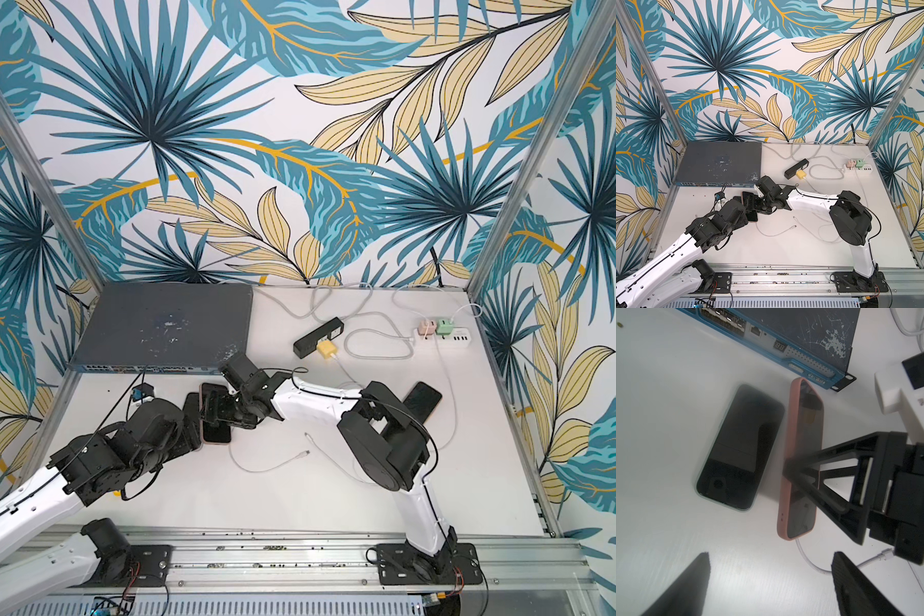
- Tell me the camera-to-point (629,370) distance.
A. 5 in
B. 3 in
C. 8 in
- C.
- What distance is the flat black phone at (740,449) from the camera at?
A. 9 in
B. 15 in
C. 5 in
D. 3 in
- A.
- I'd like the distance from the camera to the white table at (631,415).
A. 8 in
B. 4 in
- A.
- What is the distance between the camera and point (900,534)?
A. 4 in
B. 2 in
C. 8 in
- A.
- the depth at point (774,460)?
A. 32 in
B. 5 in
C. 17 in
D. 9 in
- D.
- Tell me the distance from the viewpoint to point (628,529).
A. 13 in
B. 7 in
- B.
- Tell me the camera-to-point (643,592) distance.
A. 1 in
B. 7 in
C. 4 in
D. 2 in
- B.
